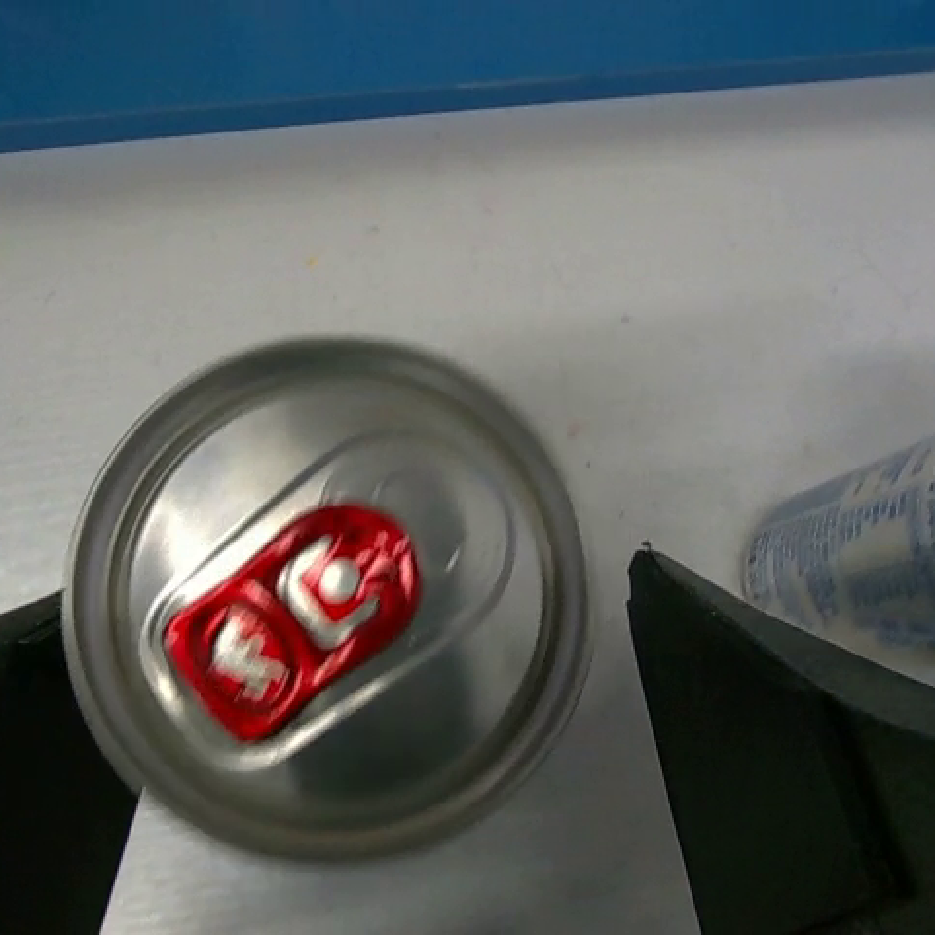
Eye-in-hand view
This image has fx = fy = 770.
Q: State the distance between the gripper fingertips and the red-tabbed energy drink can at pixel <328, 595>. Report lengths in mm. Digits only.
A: 75
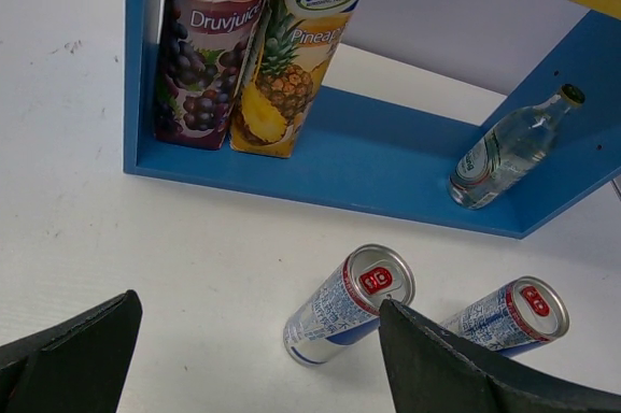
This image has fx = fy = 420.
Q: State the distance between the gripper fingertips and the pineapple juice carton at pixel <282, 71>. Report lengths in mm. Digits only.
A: 289
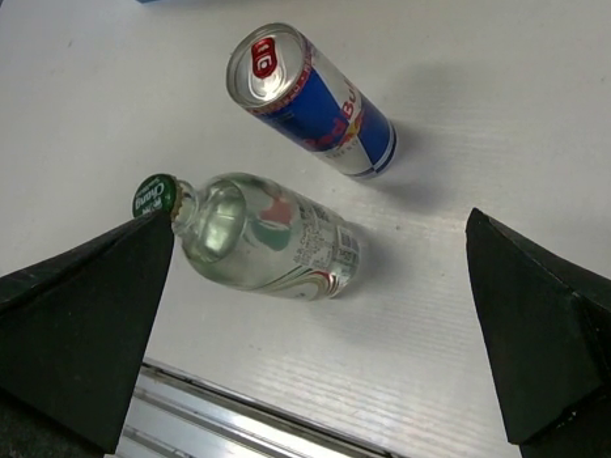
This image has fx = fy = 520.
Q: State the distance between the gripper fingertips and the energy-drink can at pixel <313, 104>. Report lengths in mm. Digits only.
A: 143
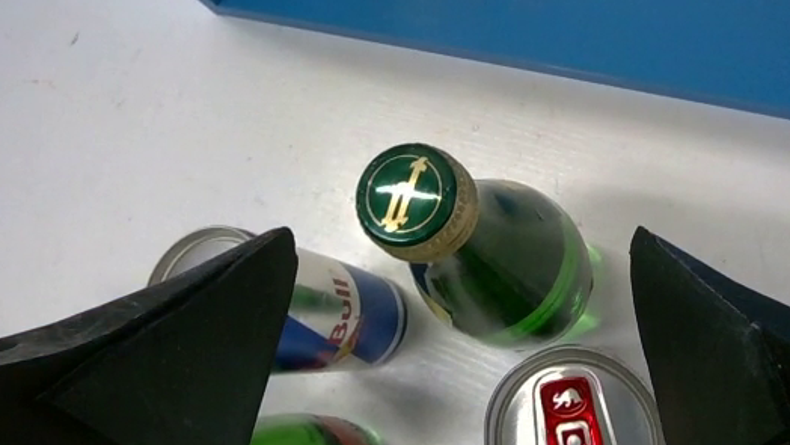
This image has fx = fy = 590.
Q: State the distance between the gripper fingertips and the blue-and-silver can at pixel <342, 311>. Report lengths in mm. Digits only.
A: 117
